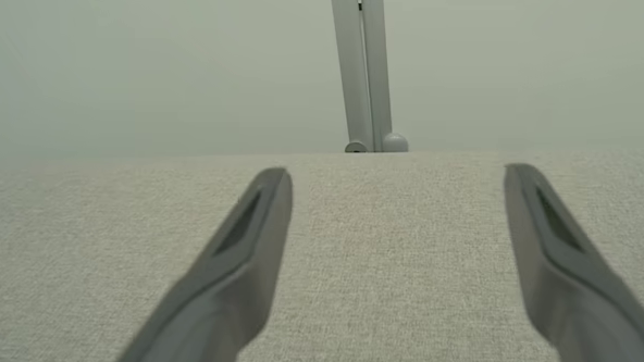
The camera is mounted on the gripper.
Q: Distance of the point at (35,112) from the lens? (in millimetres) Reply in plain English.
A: Its depth is about 960 mm.
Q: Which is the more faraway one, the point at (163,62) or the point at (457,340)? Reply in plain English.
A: The point at (163,62) is the farther one.
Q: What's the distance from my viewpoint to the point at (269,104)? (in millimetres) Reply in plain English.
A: Approximately 858 mm.
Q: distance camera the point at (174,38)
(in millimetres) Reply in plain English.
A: 837 mm or so.
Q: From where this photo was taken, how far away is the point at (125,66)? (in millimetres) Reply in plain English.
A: Estimated at 880 mm.
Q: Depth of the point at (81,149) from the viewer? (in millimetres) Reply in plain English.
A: Approximately 975 mm.
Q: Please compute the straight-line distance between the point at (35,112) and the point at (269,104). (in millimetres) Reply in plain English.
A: 419 mm or so.
